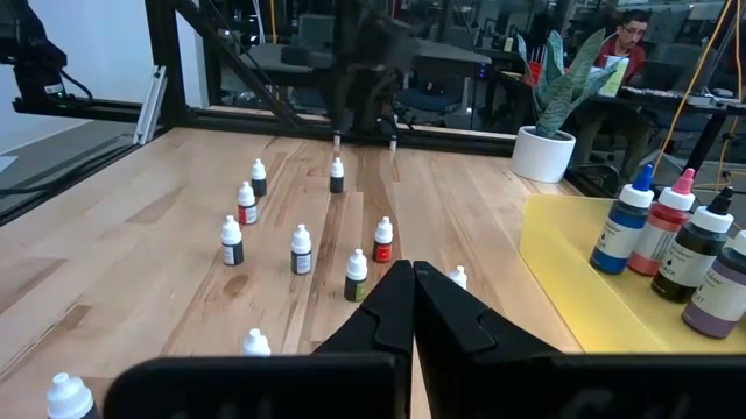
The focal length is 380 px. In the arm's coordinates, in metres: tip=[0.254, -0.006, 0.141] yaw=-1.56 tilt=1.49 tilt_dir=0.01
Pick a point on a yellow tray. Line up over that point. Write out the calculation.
Yellow tray: at (623, 320)
Where the gripper would land: below the image
Offset right in the image ~ 0.179 m
Offset up in the image ~ 0.119 m
Image right, in the arm's axes = (cos(yaw), sin(yaw)) = (cos(-1.56), sin(-1.56)) = (0.011, -1.000)
Image up, in the arm's axes = (-sin(yaw), cos(yaw)) = (1.000, 0.011)
Move = offset right * image right + offset up * image up = 0.179 * (0.011, -1.000) + 0.119 * (1.000, 0.011) = (0.121, -0.178) m
Goal = tip + move = (0.254, -0.006) + (0.121, -0.178) = (0.375, -0.184) m
Distance to move = sqrt(0.121**2 + (-0.178)**2) = 0.215 m
Already lined up (within 0.02 m)? 0.215 >= 0.02, so no
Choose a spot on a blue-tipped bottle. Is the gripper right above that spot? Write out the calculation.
Blue-tipped bottle: at (631, 208)
Where the gripper would land: below the image
Offset right in the image ~ 0.268 m
Offset up in the image ~ 0.265 m
Image right, in the arm's axes = (cos(yaw), sin(yaw)) = (cos(-1.56), sin(-1.56)) = (0.011, -1.000)
Image up, in the arm's axes = (-sin(yaw), cos(yaw)) = (1.000, 0.011)
Move = offset right * image right + offset up * image up = 0.268 * (0.011, -1.000) + 0.265 * (1.000, 0.011) = (0.268, -0.265) m
Goal = tip + move = (0.254, -0.006) + (0.268, -0.265) = (0.522, -0.271) m
Distance to move = sqrt(0.268**2 + (-0.265)**2) = 0.377 m
Lined up (within 0.02 m)? 0.377 >= 0.02, so no
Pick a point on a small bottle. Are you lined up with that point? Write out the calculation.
Small bottle: at (701, 239)
Where the gripper would land: below the image
Offset right in the image ~ 0.309 m
Offset up in the image ~ 0.219 m
Image right, in the arm's axes = (cos(yaw), sin(yaw)) = (cos(-1.56), sin(-1.56)) = (0.011, -1.000)
Image up, in the arm's axes = (-sin(yaw), cos(yaw)) = (1.000, 0.011)
Move = offset right * image right + offset up * image up = 0.309 * (0.011, -1.000) + 0.219 * (1.000, 0.011) = (0.222, -0.307) m
Goal = tip + move = (0.254, -0.006) + (0.222, -0.307) = (0.476, -0.313) m
Distance to move = sqrt(0.222**2 + (-0.307)**2) = 0.379 m
Lined up (within 0.02 m)? 0.379 >= 0.02, so no
